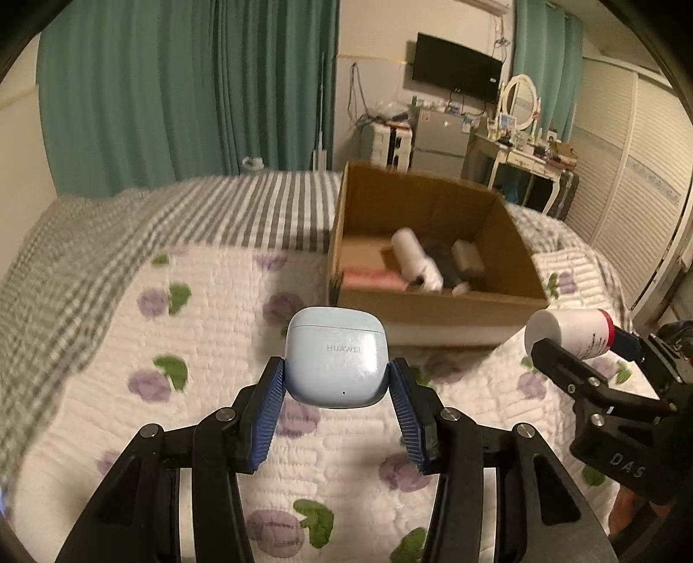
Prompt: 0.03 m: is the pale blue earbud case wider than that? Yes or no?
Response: yes

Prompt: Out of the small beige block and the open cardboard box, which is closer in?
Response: open cardboard box

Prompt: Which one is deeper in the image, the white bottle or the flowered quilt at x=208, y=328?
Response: white bottle

